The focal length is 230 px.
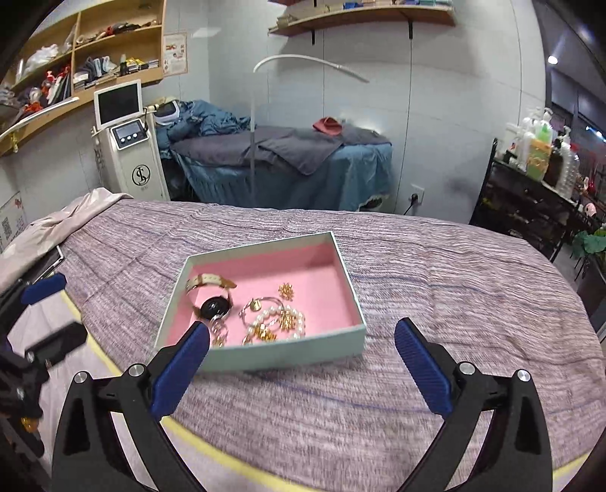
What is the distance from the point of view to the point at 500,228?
1.774 feet

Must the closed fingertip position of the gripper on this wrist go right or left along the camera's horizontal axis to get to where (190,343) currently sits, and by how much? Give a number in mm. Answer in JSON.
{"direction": "left", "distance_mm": 50}

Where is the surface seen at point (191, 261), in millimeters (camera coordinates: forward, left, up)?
(296, 153, -9)

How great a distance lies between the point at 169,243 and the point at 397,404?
0.449m

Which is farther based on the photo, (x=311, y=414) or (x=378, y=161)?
(x=378, y=161)

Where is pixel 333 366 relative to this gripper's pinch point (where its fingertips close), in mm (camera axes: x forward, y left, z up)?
(73, -28, -70)

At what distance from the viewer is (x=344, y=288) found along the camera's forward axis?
0.259 meters

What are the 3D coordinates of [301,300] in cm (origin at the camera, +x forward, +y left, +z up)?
(27.6, 0.2, -5.5)

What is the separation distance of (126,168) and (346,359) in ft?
5.057

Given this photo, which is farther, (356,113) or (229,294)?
(356,113)

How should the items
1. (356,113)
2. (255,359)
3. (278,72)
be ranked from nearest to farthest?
(255,359) → (356,113) → (278,72)

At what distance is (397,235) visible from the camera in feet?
1.157

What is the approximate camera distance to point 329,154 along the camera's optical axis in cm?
77.4

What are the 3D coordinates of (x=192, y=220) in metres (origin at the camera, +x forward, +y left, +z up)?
(0.466, 0.243, 0.075)

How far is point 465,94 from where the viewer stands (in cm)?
71.0

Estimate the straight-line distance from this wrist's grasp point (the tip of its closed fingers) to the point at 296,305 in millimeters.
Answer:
142

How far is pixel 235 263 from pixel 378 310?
0.635 ft

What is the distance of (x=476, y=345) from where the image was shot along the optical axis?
0.597 feet

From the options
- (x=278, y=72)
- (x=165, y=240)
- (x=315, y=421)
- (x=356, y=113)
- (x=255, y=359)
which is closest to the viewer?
(x=315, y=421)

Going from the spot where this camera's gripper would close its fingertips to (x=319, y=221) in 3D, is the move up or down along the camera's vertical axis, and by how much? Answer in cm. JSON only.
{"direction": "up", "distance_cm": 9.8}

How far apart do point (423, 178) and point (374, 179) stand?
0.403m

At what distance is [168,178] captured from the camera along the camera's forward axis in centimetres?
161.8

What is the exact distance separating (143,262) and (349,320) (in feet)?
1.199

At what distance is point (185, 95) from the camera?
6.408ft

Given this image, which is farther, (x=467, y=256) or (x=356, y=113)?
(x=356, y=113)

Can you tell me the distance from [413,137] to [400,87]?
296 mm

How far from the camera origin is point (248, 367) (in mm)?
200
